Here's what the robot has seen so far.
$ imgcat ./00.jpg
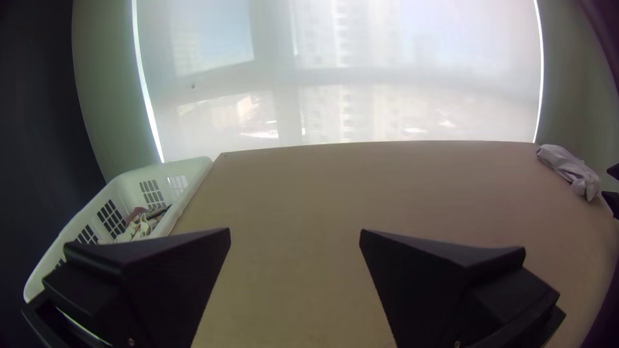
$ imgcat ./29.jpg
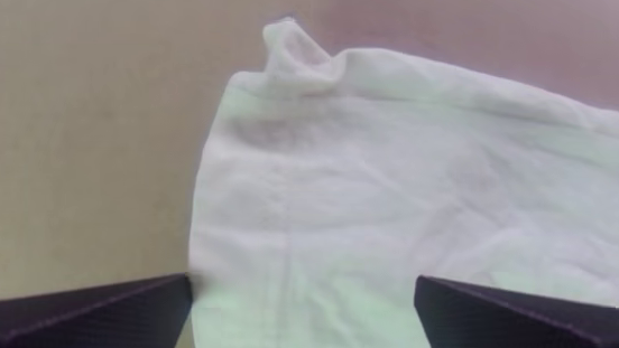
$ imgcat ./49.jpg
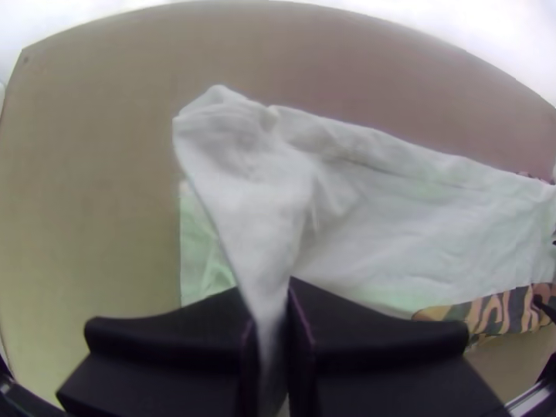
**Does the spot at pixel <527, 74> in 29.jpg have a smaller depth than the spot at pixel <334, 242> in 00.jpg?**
Yes

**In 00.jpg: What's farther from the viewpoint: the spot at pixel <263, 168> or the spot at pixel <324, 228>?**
The spot at pixel <263, 168>

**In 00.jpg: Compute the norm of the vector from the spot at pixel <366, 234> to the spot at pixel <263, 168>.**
40.2 centimetres

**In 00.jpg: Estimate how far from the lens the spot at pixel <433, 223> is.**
26.9 centimetres

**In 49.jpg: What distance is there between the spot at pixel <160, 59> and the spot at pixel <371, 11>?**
23.8 centimetres

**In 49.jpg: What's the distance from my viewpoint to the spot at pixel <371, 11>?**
23.3 centimetres

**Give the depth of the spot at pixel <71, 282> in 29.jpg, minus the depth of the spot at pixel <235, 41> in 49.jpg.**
-4.2 centimetres

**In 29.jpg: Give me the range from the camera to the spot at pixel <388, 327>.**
16.0 centimetres

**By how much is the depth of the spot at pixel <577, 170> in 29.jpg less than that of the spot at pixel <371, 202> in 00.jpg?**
16.6 centimetres

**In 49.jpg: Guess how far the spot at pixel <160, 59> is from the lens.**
19.0 centimetres

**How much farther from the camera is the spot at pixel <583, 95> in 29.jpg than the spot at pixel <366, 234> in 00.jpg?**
10.2 centimetres

